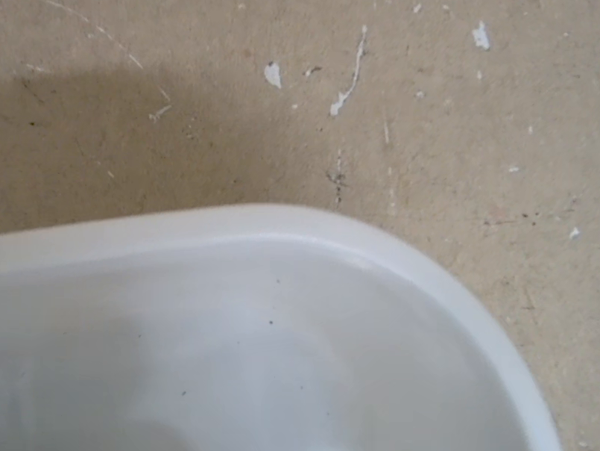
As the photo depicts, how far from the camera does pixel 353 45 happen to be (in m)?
0.167

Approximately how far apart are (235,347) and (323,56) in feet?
0.291

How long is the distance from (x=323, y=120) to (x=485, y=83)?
0.185ft

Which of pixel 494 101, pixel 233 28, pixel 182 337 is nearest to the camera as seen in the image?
pixel 182 337

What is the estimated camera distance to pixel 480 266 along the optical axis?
0.166 m

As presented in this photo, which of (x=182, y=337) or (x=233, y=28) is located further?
(x=233, y=28)

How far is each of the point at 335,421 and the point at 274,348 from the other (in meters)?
0.026

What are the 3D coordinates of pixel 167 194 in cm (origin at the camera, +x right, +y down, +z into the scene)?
(-4.0, -0.8, 14.3)

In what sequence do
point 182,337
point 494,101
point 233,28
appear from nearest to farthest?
1. point 182,337
2. point 233,28
3. point 494,101

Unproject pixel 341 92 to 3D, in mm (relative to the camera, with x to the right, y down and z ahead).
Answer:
(11, -38, 163)

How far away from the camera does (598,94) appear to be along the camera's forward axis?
0.618 feet

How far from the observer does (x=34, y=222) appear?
0.429ft

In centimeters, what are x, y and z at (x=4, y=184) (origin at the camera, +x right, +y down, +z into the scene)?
(-8.3, -1.1, 13.0)

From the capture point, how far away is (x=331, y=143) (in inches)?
6.27

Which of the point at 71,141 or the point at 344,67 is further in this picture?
the point at 344,67

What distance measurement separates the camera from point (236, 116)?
152mm

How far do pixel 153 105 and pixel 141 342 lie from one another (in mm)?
65

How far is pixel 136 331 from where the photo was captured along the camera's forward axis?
0.129 meters

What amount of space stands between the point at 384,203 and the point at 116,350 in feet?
0.293

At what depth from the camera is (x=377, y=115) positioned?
0.165 meters

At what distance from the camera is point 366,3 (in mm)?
170

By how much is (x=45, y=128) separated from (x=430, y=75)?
0.397ft
